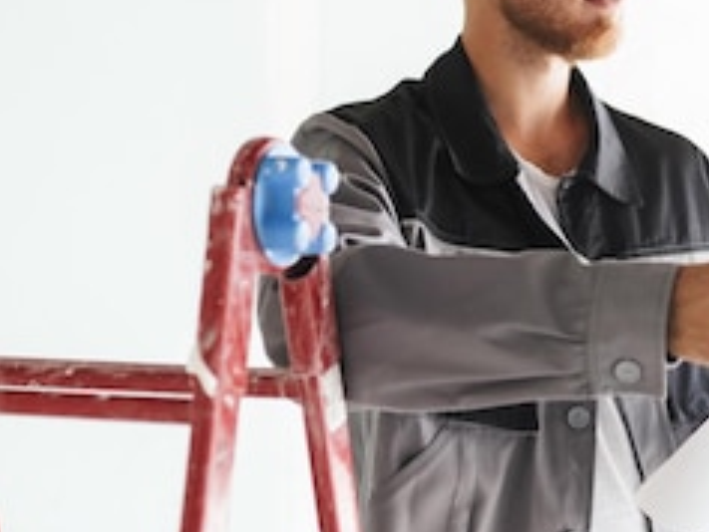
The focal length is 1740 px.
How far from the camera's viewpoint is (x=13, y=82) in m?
2.06

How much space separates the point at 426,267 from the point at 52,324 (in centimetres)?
96

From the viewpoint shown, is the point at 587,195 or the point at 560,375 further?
the point at 587,195

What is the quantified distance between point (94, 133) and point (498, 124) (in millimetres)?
689

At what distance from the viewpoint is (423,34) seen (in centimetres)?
262

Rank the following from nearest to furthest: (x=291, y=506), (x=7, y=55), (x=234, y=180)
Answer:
1. (x=234, y=180)
2. (x=7, y=55)
3. (x=291, y=506)

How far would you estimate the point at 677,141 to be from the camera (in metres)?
1.71

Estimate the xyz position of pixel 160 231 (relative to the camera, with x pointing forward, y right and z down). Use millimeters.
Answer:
(2231, -243, -43)

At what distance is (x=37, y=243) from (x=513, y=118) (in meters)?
0.68

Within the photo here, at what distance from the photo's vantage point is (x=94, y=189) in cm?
216

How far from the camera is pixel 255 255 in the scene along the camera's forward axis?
1.15 m

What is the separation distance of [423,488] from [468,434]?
6 centimetres

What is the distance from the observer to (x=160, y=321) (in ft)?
7.32

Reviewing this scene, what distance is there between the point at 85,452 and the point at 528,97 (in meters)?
0.80

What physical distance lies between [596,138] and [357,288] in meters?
0.46

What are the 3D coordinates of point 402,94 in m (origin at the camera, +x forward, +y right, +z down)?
(1.62, 0.04, -0.16)

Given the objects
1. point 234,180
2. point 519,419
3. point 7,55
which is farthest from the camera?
point 7,55

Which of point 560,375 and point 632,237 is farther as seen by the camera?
point 632,237

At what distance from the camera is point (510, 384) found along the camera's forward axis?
4.02 ft

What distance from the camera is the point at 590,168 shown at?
5.28 feet

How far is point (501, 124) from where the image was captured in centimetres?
167

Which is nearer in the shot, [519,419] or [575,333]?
[575,333]

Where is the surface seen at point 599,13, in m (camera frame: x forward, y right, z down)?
(1.63, 0.23, -0.24)
